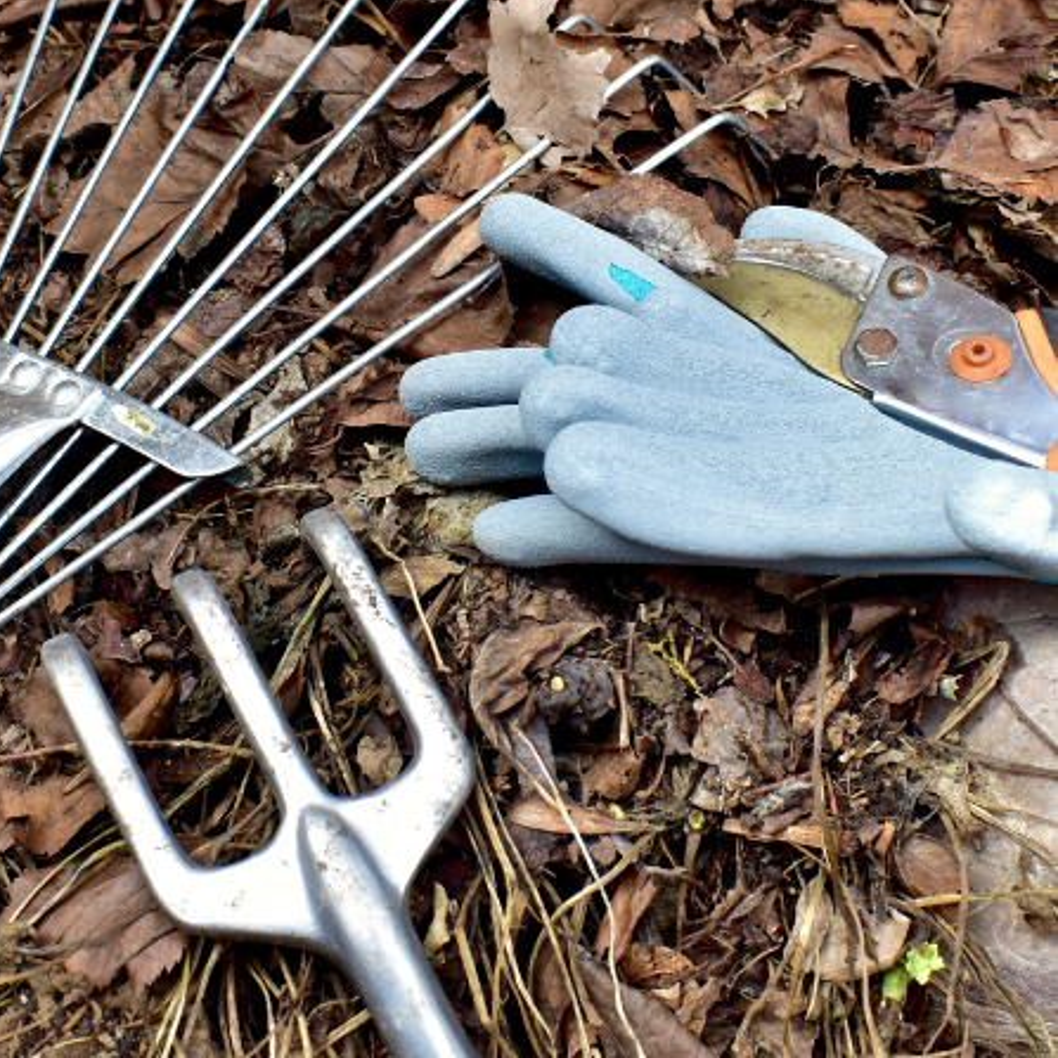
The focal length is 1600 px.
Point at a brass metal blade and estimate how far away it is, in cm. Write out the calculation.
Position in the image: (801, 297)
Edges: (701, 278), (855, 320)
Size in the image = sqrt((855 - 701)**2 + (320 - 278)**2) = 160 px
Real size ~ 4.0 cm
Distance from the camera = focal length * real size / size in the image = 1600 * 4.0 / 160 = 40.0 cm
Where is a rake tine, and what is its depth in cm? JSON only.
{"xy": [218, 346], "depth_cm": 43.7}
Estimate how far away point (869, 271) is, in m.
0.40
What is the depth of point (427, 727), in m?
0.38
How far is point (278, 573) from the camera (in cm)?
42.6
